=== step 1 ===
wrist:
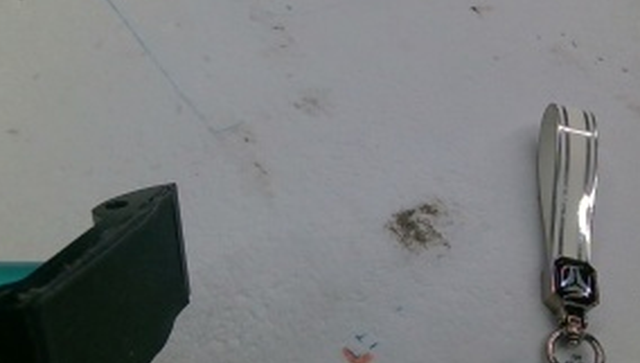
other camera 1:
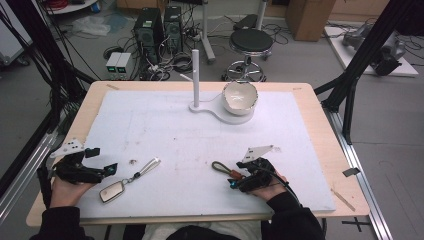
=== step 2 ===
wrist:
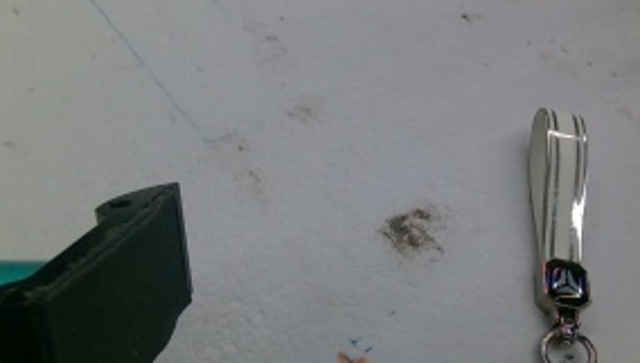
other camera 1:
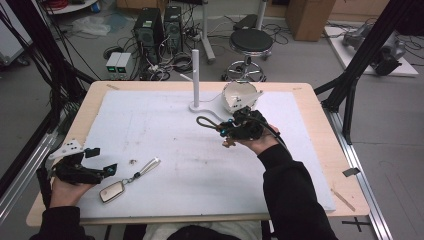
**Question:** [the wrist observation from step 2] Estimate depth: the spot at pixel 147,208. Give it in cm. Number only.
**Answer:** 8.5

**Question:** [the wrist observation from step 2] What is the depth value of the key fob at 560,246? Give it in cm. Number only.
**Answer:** 17.1

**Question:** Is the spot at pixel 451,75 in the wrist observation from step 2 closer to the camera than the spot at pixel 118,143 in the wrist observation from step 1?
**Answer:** nope

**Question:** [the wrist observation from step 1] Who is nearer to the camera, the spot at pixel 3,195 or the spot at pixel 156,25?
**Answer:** spot at pixel 3,195

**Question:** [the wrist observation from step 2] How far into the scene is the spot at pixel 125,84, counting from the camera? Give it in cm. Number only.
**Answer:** 22.2

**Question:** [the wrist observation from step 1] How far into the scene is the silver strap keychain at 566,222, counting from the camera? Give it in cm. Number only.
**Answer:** 17.3

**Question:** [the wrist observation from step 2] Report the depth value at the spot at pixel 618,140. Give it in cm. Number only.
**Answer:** 22.1

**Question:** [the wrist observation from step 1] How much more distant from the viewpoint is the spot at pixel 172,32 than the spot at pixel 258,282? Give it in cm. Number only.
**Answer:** 7.6

